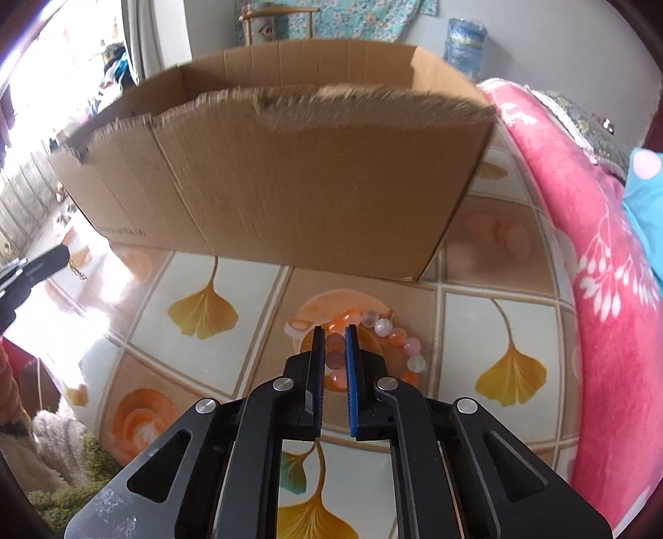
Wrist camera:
**Question:** From this vantage point, how far off is the slick tile-patterned cloth at pixel (489, 332)? Round it. Answer in a sentence.
**Answer:** The slick tile-patterned cloth at pixel (489, 332) appears at a camera distance of 13 centimetres.

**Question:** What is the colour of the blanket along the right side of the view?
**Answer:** Pink with white patterns

**Question:** Who's farther from the camera here, pixel (465, 267) or pixel (454, 380)? Answer in a sentence.
**Answer:** Comparing how far pixel (465, 267) and pixel (454, 380) are from the camera, the farther is pixel (465, 267).

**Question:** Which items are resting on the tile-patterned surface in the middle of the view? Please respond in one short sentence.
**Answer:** An open cardboard box and a beaded bracelet are resting on the surface.

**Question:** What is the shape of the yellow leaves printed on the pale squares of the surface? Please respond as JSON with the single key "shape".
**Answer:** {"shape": "fan"}

**Question:** distance camera pixel (291, 368)
Round it. Answer in a sentence.
**Answer:** Pixel (291, 368) sits 9 centimetres from the camera.

